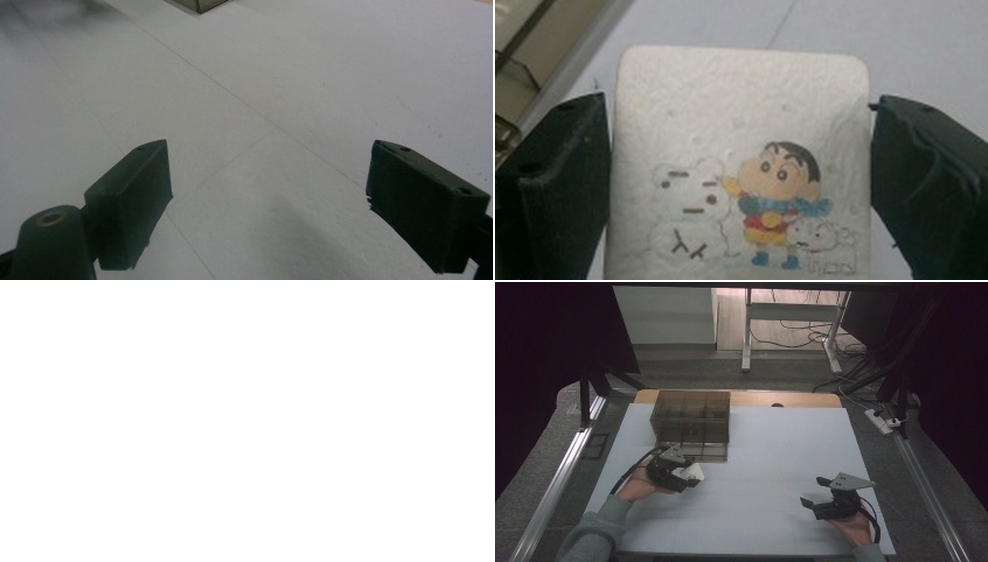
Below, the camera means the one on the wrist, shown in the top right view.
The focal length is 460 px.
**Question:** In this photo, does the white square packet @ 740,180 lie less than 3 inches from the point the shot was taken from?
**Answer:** no

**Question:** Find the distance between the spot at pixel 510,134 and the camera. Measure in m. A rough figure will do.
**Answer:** 0.14

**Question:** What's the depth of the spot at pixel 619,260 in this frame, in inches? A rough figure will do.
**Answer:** 3

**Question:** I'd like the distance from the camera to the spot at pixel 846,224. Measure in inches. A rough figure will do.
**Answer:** 4

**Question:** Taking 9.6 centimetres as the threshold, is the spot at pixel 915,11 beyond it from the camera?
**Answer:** yes

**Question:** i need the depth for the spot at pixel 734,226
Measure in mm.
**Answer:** 89

